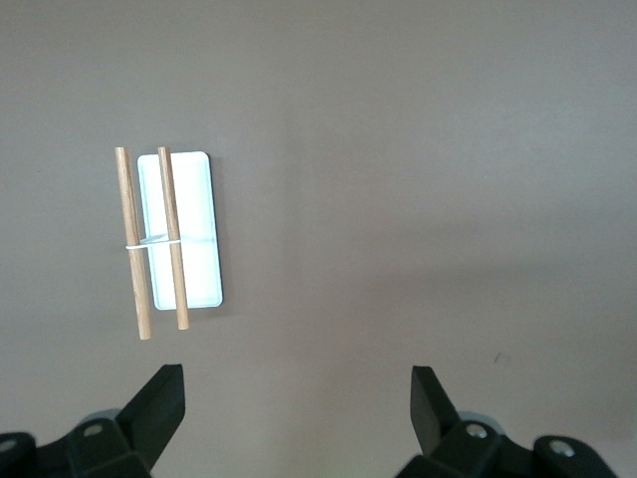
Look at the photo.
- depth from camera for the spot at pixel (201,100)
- 57.6 centimeters
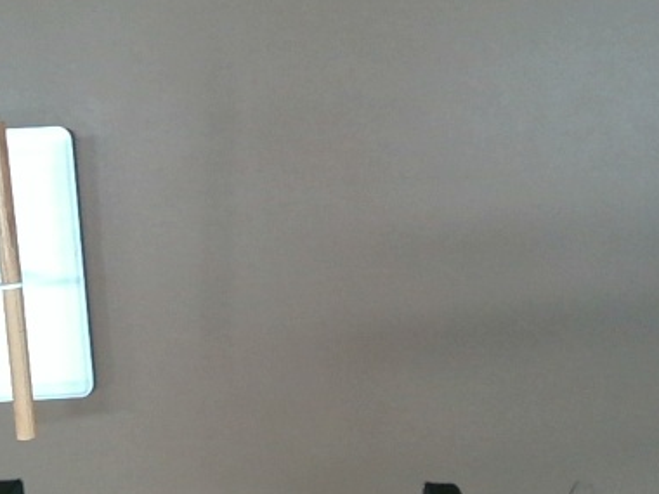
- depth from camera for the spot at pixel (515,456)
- 64.7 centimeters
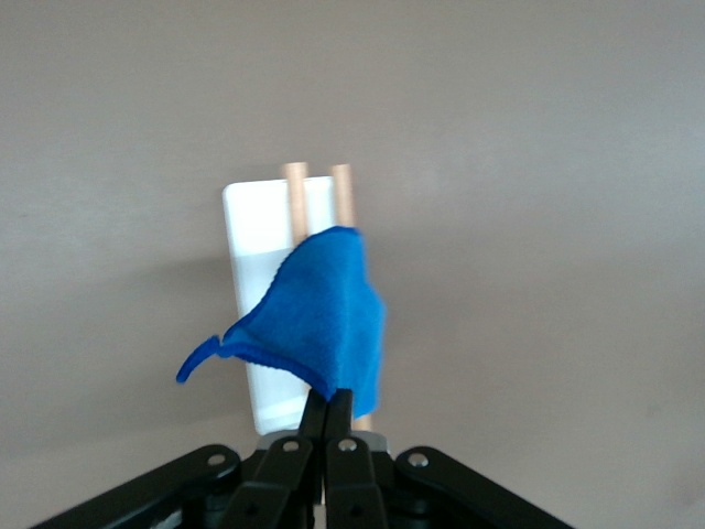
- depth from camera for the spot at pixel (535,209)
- 51.8 centimeters
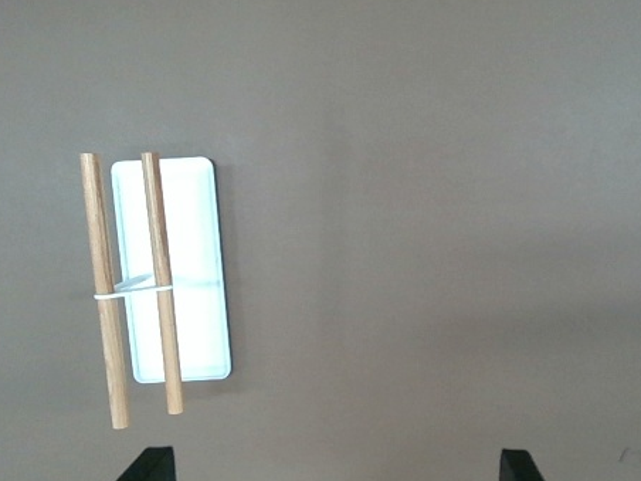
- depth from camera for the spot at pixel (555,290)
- 58.8 centimeters
